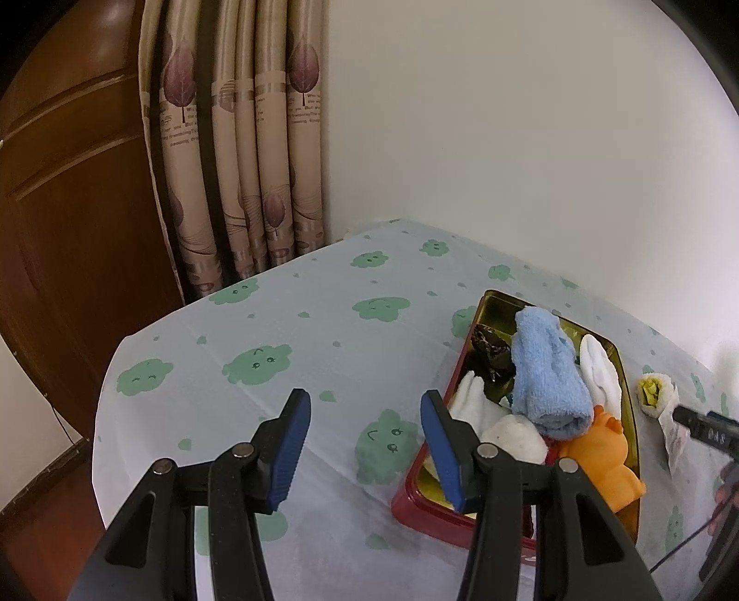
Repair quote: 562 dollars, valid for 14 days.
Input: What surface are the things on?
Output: They are on a table with a pale cover printed with green smiling clouds.
Input: The leaf-print curtain located at (x=240, y=153) is how far from the point at (x=403, y=119) in centimeters?
Output: Between the point at (x=403, y=119) and the leaf-print curtain located at (x=240, y=153), the distance is 36.2 cm.
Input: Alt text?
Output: Red tin of soft items on a table
Input: The leaf-print curtain located at (x=240, y=153) farther than the pale tablecloth located at (x=287, y=333) by in centimeters?
Output: How much farther the leaf-print curtain located at (x=240, y=153) is than the pale tablecloth located at (x=287, y=333) from the camera: 23.5 cm.
Input: distance camera the point at (x=455, y=483)
Give it in centimeters.
Output: The distance between the lens and the point at (x=455, y=483) is 6.8 cm.
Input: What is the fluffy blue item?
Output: Towel
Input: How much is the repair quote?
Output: 562 dollars
Input: Of the point at (x=534, y=205) and the point at (x=463, y=467), which one is farther from the camera?
Output: Of the point at (x=463, y=467) and the point at (x=534, y=205), the one sitting further away is the point at (x=534, y=205).
